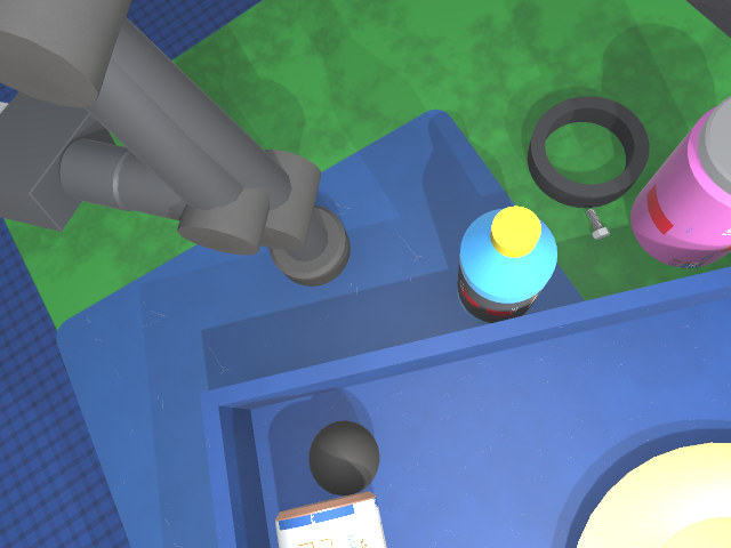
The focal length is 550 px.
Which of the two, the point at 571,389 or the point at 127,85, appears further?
the point at 571,389

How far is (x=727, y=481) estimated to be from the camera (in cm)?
41.1

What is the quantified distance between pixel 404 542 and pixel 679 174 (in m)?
0.347

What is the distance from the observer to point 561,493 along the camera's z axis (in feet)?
1.424

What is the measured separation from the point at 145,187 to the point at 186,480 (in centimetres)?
26.8

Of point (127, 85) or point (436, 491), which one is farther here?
point (436, 491)

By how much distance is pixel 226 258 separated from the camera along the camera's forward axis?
53.5 centimetres

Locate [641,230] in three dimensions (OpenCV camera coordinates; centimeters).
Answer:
(23.4, -3.7, 46.3)

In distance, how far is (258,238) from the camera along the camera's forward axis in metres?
0.360

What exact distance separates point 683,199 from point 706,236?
0.125 feet

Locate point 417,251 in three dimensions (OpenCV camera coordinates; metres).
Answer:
(0.048, -0.021, 0.509)

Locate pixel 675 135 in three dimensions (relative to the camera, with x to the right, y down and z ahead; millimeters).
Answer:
(286, -128, 505)

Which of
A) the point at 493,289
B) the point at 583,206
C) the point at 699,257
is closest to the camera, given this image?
the point at 493,289

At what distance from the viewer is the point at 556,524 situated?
429mm

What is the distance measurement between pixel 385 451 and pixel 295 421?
8.3 cm

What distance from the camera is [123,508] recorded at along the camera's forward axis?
482 millimetres

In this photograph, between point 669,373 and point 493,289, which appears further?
point 669,373

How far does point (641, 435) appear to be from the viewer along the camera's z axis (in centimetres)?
43.7

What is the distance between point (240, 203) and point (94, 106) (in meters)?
0.106

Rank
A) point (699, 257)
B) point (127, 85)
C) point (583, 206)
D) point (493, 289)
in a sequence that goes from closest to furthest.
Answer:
point (127, 85)
point (493, 289)
point (699, 257)
point (583, 206)

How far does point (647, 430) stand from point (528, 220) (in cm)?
22.3

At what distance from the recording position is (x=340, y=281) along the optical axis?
512mm

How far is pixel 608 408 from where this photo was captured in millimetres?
446
